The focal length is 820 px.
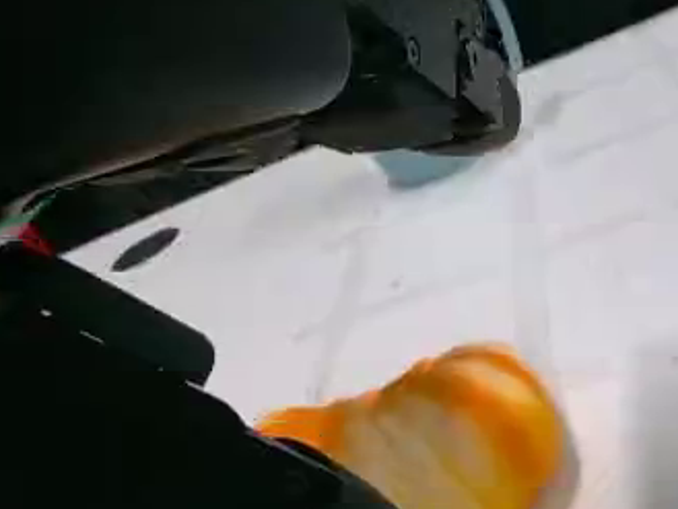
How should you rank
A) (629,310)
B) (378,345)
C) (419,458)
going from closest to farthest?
(419,458)
(629,310)
(378,345)

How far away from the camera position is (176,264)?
556mm

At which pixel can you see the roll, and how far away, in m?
[435,460], 0.201 m

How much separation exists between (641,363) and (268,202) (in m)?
0.363

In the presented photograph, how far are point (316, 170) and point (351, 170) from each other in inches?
1.76

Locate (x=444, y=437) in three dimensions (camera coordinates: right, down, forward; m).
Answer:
(0.027, 0.047, 0.205)

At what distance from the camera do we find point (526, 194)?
0.405m

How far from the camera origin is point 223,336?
42.2 centimetres

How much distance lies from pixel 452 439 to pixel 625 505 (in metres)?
0.051

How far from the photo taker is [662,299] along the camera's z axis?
0.923ft

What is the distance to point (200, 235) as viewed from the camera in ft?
1.917

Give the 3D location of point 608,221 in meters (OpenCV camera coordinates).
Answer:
(0.115, -0.014, 0.346)

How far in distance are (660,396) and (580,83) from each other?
318 mm

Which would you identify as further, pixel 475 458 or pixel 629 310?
pixel 629 310

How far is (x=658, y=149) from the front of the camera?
38.5 centimetres

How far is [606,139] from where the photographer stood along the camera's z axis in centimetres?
42.3

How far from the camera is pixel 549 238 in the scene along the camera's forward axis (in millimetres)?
359
